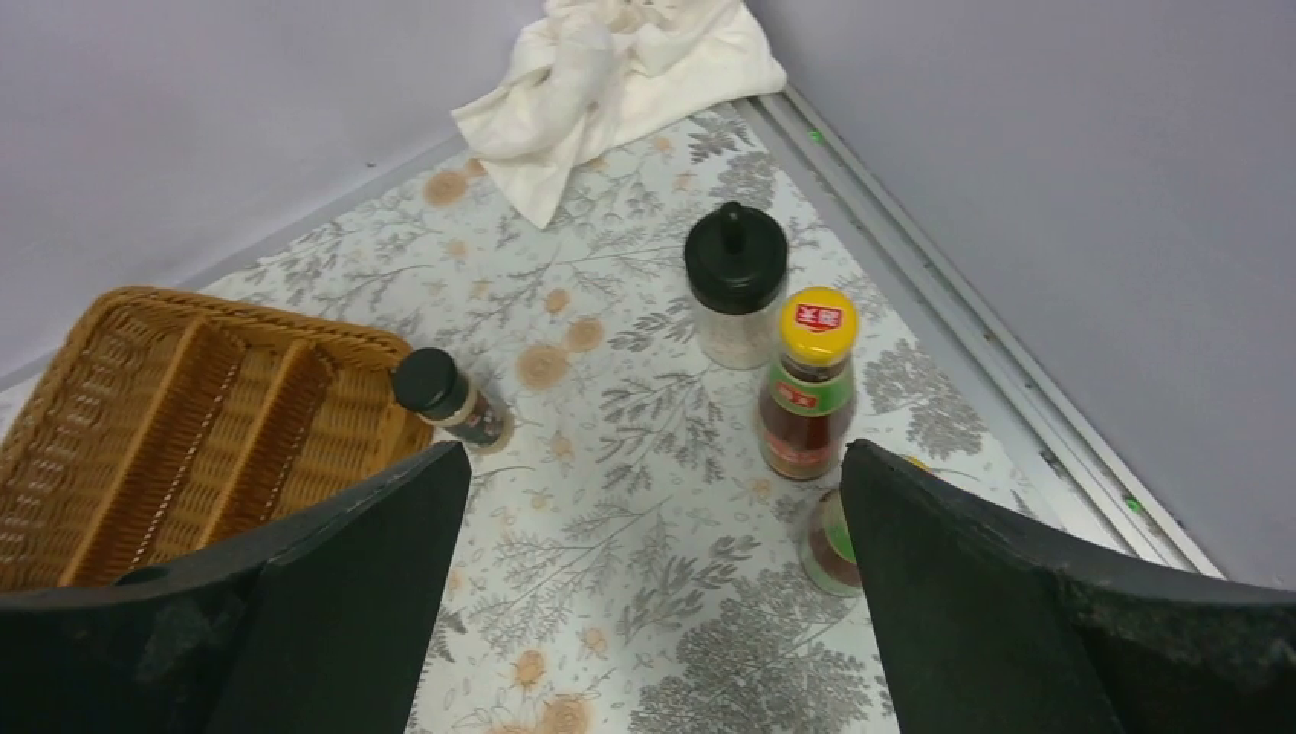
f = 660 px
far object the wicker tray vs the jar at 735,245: The wicker tray.
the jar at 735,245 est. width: 54 millimetres.
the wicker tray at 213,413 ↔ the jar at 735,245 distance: 427 millimetres.
